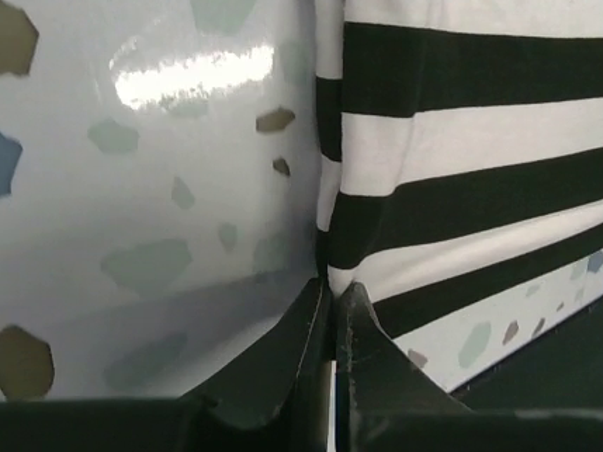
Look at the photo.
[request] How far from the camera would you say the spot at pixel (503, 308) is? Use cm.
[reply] 21.7cm
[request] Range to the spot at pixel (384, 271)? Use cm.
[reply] 15.9cm
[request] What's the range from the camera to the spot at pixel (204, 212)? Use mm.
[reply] 134mm
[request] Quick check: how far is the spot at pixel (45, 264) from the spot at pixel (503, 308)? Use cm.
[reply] 16.8cm
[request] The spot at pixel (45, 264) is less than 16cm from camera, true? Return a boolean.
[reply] true
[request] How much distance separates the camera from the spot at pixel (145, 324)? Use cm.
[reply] 13.9cm
